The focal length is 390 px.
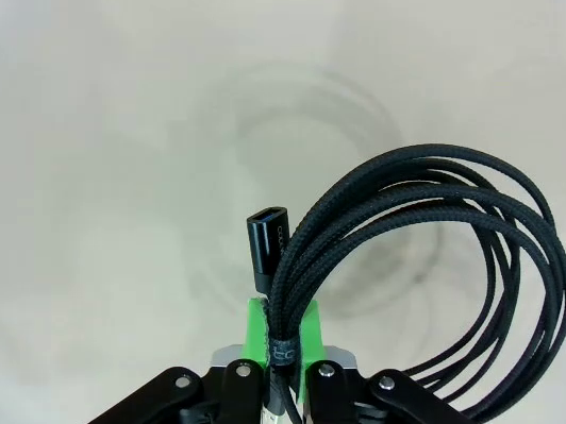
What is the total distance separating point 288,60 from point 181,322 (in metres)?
0.171

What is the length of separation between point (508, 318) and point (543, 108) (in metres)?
0.120

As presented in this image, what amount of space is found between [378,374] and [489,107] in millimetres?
158

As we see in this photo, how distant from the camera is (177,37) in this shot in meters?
0.180

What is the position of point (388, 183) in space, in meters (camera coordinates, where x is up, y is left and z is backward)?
(0.009, -0.035, -0.123)

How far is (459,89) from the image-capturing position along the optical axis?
0.180 m

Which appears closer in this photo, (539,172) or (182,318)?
(539,172)

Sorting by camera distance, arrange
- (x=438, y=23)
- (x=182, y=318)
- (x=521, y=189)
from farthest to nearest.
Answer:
(x=182, y=318) → (x=521, y=189) → (x=438, y=23)

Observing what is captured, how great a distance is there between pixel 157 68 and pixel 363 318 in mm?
186

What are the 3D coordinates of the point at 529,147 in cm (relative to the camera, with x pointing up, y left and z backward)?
(3.7, -14.1, -18.7)

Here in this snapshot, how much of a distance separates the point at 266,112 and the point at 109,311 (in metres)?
0.168

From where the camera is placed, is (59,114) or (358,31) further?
(59,114)

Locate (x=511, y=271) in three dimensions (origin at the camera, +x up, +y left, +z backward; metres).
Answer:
(-0.026, -0.099, -0.145)

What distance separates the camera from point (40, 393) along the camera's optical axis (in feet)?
0.905

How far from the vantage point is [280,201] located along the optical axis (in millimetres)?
205

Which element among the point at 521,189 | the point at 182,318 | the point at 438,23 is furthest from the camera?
the point at 182,318

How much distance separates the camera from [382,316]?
22.5cm

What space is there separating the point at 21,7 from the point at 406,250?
278 mm

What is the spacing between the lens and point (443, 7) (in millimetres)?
167

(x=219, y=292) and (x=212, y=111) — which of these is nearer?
(x=212, y=111)

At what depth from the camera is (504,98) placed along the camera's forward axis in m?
0.179

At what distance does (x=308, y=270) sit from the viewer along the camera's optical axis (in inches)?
4.76

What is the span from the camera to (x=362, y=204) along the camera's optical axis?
115mm
